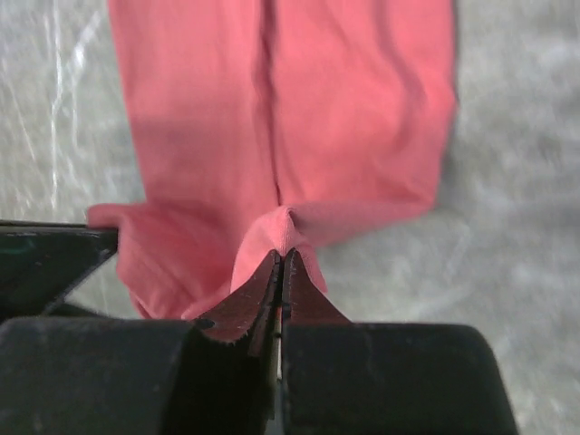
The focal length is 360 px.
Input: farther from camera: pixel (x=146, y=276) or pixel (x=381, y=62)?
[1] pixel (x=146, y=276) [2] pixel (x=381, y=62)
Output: [1]
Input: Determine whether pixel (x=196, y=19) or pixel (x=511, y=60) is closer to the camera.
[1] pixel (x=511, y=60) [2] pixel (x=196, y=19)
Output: [1]
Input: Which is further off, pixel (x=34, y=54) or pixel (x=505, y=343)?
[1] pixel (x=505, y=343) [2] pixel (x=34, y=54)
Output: [2]
